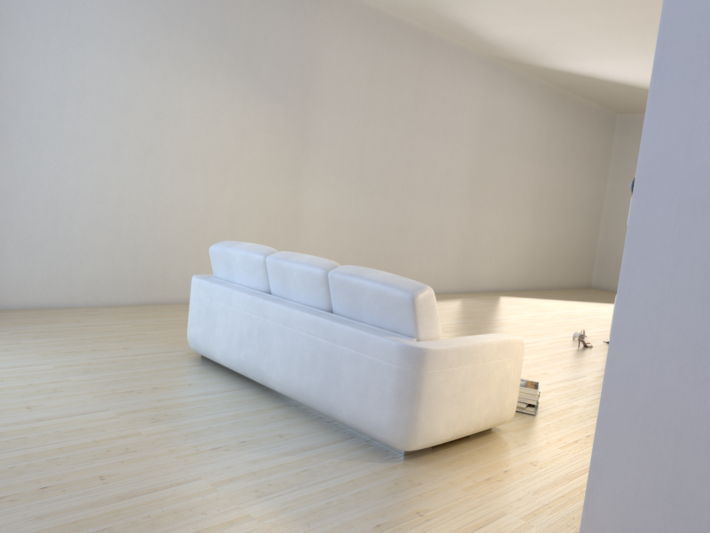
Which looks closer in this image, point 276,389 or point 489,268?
point 276,389

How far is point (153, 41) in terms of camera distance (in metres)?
5.60

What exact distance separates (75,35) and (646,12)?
5.75m

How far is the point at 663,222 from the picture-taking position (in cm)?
207

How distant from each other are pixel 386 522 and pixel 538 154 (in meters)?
9.24

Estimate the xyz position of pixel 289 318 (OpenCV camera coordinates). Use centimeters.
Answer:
(-37, 30, 348)

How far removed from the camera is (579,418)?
391 centimetres

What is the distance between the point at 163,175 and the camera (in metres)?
5.86

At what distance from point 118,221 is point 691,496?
5.01 m

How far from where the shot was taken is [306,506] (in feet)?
7.89

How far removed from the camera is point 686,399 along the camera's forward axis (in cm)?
202

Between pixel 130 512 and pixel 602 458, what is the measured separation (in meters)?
1.71

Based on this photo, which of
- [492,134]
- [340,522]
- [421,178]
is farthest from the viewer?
[492,134]

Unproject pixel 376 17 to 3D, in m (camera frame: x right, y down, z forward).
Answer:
(0.26, -3.02, 7.47)

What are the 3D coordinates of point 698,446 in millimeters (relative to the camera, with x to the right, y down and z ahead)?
(1112, 583, 1991)

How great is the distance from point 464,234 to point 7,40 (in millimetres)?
6491

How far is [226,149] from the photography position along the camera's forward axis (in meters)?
6.30

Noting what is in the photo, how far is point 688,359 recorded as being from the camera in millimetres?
2013

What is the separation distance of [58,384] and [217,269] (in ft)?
4.04

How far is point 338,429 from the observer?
3253 mm

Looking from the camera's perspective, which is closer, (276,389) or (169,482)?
(169,482)

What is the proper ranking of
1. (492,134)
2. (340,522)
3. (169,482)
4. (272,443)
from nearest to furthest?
(340,522) → (169,482) → (272,443) → (492,134)

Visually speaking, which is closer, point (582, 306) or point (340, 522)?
point (340, 522)
